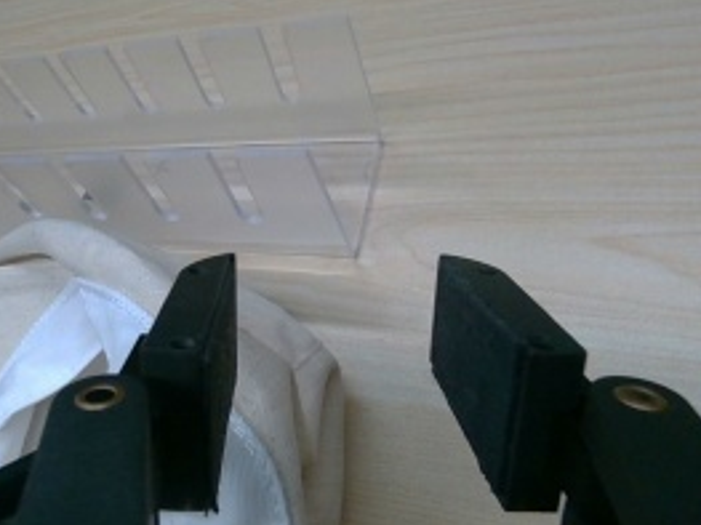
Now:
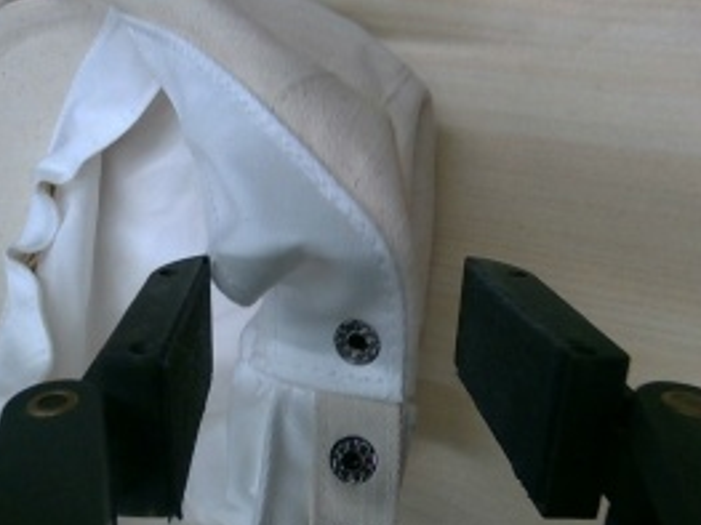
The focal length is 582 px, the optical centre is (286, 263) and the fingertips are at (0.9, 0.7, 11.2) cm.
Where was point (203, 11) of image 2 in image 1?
[144, 276]
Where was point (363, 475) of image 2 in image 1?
out of view
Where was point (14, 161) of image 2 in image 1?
out of view
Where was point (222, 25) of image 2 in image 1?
[158, 286]
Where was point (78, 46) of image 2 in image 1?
[35, 310]
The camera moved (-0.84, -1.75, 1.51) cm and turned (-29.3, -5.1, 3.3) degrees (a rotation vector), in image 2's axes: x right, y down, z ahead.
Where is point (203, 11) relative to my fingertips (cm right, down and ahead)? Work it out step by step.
Same point in image 1: (144, 276)
Lens distortion: small
Corrected for the turn = (144, 276) rotated by (29.3, 5.1, -3.3) degrees = (176, -36)
Parallax in y = -36 - 11 = -47 px
Pixels from centre = -36 - 263 = -299 px
Depth = (focal length × move down - pixels from centre × move ahead) / parallax = (582 × (-1.75) - (-299) × 1.51) / (-47) = (-1018.5 - (-451.49)) / (-47) = -567.01 / (-47) = 12.1 cm
Right of the camera = (x - centre x) × depth / focal length = (203 - 286) × 12.1 / 582 = -1.7 cm
Down from the camera = (y - centre y) × depth / focal length = (11 - 263) × 12.1 / 582 = -5.2 cm
From the fingertips = (right, down, depth) - fingertips = (-1.7, -5.2, 12.1) - (0.9, 0.7, 11.2) = (-2.6, -5.9, 0.9) cm
Between the fingers? no
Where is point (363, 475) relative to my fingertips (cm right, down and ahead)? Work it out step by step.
Same point in image 1: out of view, so can't triangulate
Estimated depth ≈ 11.8 cm
Right of the camera = (x - centre x) × depth / focal length = (363 - 286) × 11.8 / 582 = 1.6 cm
Down from the camera = (y - centre y) × depth / focal length = (475 - 263) × 11.8 / 582 = 4.3 cm
From the fingertips = (right, down, depth) - fingertips = (1.6, 4.3, 11.8) - (0.9, 0.7, 11.2) = (0.7, 3.6, 0.6) cm
Between the fingers? no
